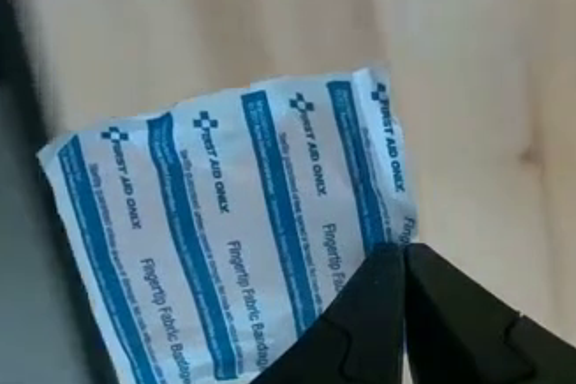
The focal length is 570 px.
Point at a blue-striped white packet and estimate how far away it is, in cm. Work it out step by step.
Pixel: (231, 196)
Edge pixels: (84, 276), (410, 193)
Size in pixels = √((410 − 84)² + (276 − 193)²) = 336 px
True size ≈ 7.0 cm
Depth = focal length × true size / size in pixels = 570 × 7.0 / 336 = 11.9 cm
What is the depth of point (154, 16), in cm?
22.7
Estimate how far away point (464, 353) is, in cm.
7.0
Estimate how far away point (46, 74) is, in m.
0.236
